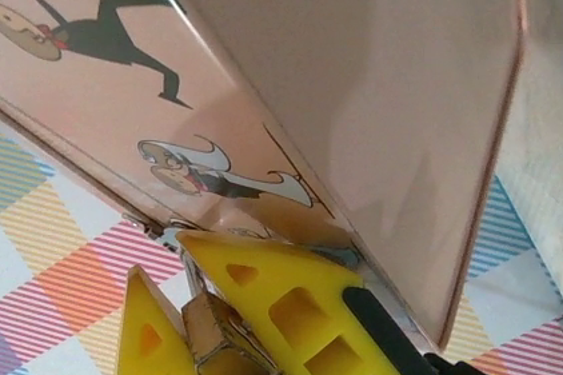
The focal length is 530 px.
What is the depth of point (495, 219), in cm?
57.4
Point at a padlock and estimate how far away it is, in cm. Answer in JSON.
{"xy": [232, 363], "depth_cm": 9.7}
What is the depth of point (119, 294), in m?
0.641
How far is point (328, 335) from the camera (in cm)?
10.4
